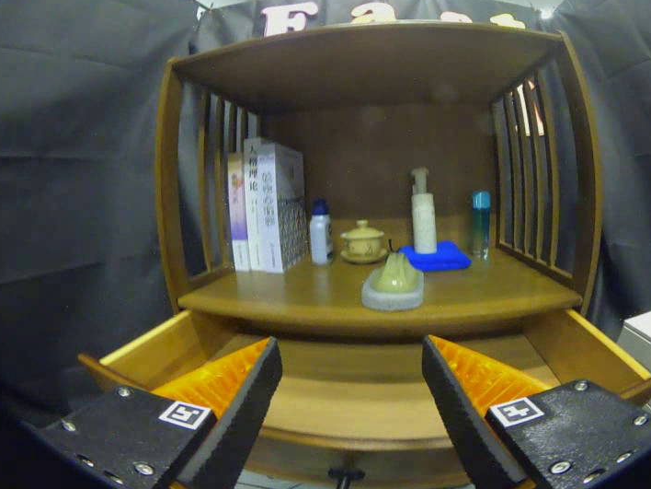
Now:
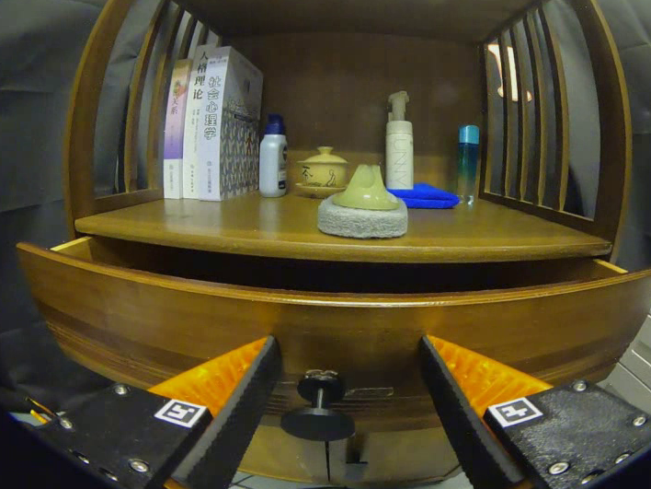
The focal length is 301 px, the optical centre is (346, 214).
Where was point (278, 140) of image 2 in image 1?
[323, 220]
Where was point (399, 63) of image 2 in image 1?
[418, 132]
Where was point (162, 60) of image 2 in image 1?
[217, 154]
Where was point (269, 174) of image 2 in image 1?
[319, 249]
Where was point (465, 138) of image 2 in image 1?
[478, 204]
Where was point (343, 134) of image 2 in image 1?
[377, 202]
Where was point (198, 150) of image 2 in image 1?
[260, 233]
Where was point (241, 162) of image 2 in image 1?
[295, 237]
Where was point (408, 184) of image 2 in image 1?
[432, 248]
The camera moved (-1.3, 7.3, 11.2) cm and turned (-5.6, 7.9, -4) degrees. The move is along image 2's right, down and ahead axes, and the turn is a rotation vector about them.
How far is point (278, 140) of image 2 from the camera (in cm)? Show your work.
Same point in image 1: (323, 220)
Lens distortion: too large to triangulate
Depth by eye ~ 41.6 cm
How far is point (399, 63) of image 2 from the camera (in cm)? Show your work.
Same point in image 1: (418, 132)
Lens distortion: too large to triangulate
Depth by eye ~ 49.7 cm
